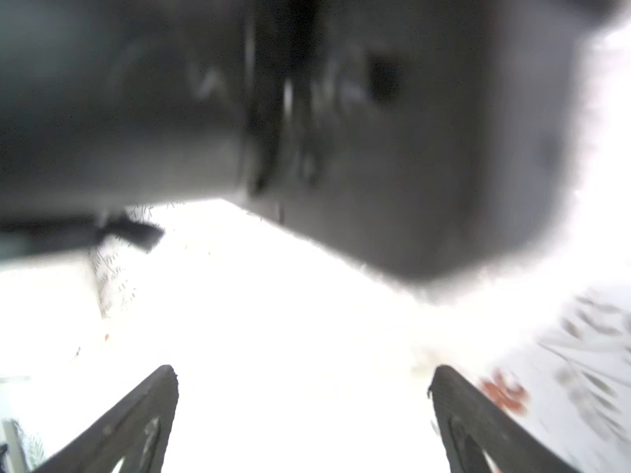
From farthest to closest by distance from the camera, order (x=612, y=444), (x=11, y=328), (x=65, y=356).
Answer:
(x=65, y=356), (x=11, y=328), (x=612, y=444)

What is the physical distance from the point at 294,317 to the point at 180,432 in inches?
4.83

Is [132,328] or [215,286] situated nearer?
[215,286]

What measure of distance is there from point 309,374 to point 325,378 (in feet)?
0.04

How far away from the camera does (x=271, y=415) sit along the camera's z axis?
6.70 inches

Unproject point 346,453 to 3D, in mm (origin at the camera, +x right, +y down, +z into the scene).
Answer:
(17, 110, 146)

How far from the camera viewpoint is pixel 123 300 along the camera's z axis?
275 millimetres

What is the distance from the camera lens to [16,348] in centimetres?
22.5

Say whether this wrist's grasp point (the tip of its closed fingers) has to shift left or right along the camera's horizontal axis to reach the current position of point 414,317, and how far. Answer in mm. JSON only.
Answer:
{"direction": "right", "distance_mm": 58}

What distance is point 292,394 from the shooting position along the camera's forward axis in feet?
0.55

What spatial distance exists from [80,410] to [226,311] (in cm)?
19.4

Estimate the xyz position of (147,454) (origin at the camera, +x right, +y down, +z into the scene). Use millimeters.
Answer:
(-51, 62, 79)

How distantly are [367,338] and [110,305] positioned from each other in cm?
28.4

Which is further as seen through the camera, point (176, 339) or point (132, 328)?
point (132, 328)

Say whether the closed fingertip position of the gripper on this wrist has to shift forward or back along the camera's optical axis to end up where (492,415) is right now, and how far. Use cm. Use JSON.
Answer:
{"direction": "back", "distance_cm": 2.3}

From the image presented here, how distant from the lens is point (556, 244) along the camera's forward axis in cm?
13.3

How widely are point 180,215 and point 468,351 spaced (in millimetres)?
271

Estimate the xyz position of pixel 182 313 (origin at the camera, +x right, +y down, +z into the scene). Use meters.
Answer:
(-0.119, 0.064, 0.233)

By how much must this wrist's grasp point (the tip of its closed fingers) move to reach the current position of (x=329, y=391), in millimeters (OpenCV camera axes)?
(11, 36, 63)

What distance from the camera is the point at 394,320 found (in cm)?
15.5

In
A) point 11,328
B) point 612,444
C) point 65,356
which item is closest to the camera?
point 612,444

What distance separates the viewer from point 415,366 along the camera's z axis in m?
0.14

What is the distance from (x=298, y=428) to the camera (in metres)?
0.16

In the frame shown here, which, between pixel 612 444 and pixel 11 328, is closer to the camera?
pixel 612 444

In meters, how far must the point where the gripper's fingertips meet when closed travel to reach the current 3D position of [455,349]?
0.09

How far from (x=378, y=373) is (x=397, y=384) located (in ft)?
0.04

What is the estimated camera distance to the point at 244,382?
0.609 feet
